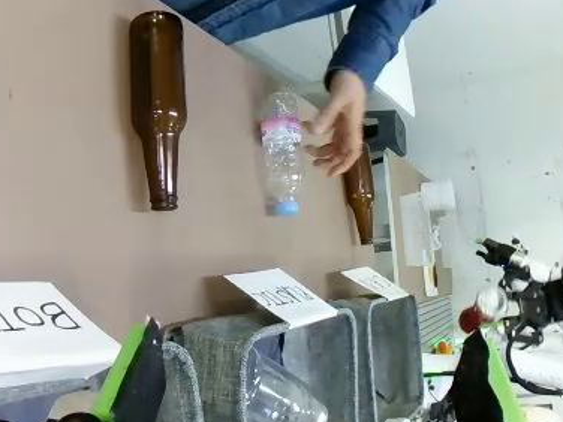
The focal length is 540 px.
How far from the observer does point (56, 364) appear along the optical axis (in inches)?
11.75

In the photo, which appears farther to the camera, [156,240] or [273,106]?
[273,106]

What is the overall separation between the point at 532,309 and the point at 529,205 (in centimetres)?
320.7

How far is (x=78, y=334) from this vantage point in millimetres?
339

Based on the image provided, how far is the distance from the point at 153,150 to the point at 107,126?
0.162ft

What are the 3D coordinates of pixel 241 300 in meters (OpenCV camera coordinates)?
(-0.048, 0.108, 0.650)

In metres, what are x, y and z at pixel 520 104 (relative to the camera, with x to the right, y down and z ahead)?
(1.760, -0.786, 3.687)

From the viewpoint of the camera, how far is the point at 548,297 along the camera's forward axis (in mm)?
798

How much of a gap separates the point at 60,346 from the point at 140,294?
18.2 cm

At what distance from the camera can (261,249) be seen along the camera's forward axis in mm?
714

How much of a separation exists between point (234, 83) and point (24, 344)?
48.7cm

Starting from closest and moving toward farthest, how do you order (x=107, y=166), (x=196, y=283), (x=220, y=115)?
(x=107, y=166)
(x=196, y=283)
(x=220, y=115)

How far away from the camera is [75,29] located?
1.496ft

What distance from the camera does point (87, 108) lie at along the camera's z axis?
46.2 centimetres

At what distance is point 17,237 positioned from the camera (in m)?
0.38

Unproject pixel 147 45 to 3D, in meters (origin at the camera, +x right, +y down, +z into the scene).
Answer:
(-0.129, -0.159, 0.495)

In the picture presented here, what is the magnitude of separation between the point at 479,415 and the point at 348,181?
3.020 ft

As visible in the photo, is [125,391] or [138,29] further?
[138,29]

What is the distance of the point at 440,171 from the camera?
13.373 ft

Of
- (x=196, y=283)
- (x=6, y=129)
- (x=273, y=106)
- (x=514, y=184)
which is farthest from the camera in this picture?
(x=514, y=184)

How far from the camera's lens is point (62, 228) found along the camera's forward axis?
423mm

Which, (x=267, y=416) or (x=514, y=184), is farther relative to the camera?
(x=514, y=184)

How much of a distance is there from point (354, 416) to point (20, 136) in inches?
21.42
